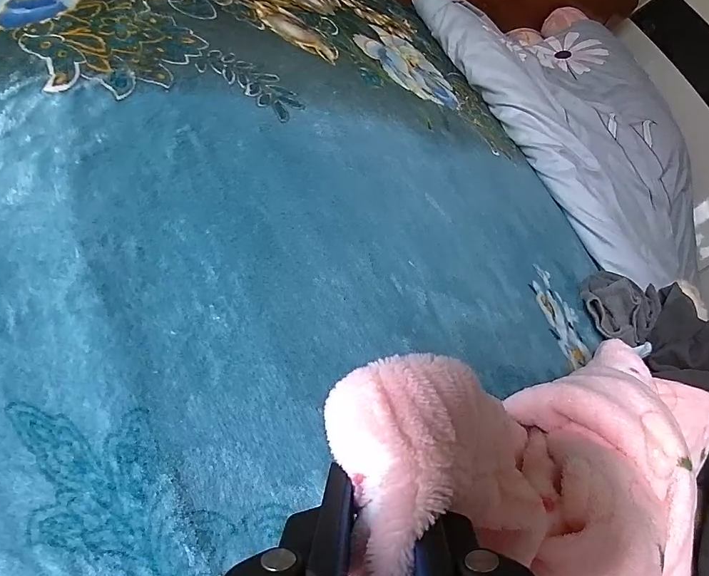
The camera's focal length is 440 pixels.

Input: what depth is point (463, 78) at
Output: 0.740 metres or so.
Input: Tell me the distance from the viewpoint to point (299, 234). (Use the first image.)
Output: I'd estimate 0.256 metres.
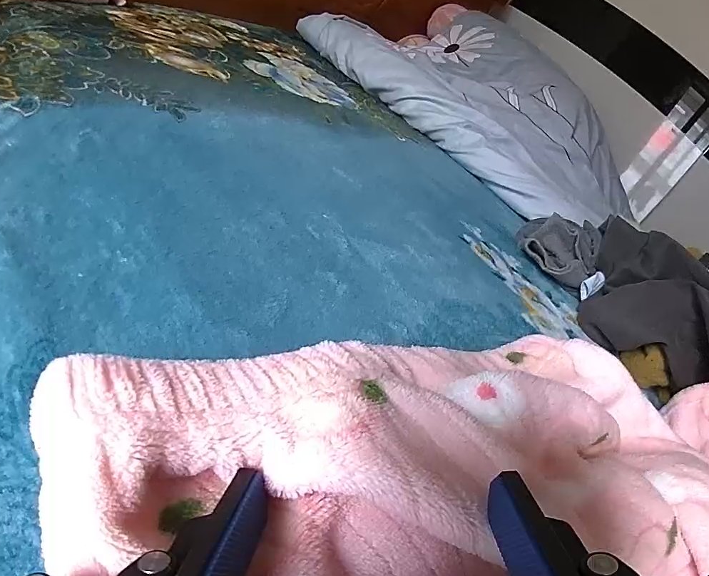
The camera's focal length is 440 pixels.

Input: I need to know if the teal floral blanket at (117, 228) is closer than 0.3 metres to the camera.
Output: yes
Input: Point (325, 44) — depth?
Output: Around 0.812 metres.
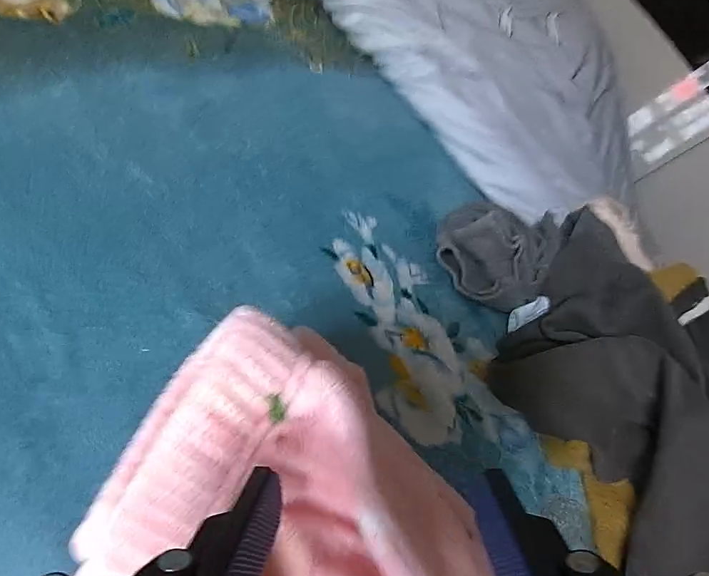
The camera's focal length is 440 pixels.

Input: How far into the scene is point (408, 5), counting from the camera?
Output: About 0.530 metres from the camera.
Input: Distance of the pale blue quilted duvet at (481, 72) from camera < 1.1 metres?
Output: yes
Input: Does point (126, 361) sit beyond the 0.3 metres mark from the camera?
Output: no
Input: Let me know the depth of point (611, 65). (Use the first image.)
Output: Around 0.904 metres.
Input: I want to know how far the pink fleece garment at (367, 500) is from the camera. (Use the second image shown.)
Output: Looks like 0.108 metres.
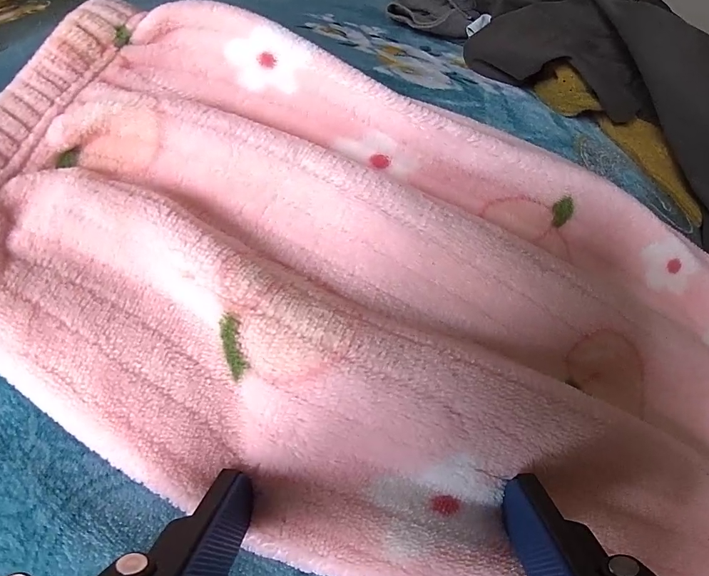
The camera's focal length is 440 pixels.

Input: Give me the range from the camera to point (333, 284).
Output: About 0.134 metres from the camera.
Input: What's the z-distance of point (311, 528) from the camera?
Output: It's 0.096 metres away.
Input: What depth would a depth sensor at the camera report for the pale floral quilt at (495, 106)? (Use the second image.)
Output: 0.889 metres.
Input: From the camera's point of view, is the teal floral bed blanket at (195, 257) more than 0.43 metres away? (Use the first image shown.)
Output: no
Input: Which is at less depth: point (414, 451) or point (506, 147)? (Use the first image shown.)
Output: Pretty sure it's point (414, 451).
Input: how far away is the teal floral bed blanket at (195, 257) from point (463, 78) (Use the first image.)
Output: Approximately 0.715 metres.
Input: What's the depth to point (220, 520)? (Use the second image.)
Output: Roughly 0.080 metres.
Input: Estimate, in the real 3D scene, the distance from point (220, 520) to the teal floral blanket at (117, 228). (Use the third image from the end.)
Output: Around 0.158 metres, point to point.
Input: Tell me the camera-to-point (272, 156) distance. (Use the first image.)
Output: 0.281 metres.
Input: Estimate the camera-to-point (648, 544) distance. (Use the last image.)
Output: I'd say 0.098 metres.
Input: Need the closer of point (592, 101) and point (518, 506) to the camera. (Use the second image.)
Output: The nearer one is point (518, 506).
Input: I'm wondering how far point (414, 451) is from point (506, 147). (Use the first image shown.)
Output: Around 0.652 metres.
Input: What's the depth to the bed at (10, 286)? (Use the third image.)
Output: Close to 0.162 metres.
